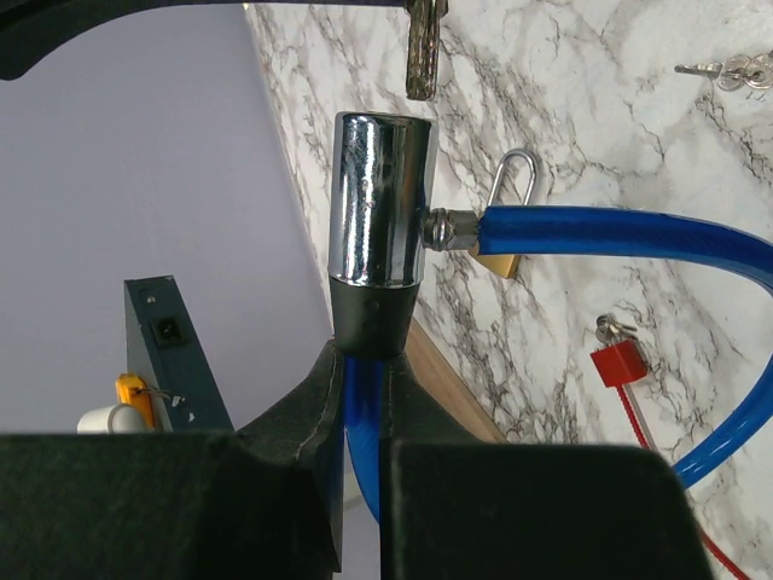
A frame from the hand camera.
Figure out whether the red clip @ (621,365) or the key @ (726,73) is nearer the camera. key
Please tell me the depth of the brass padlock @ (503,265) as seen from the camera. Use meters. 0.449
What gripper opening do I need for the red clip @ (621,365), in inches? 1.3
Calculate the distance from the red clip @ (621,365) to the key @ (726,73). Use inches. 8.1
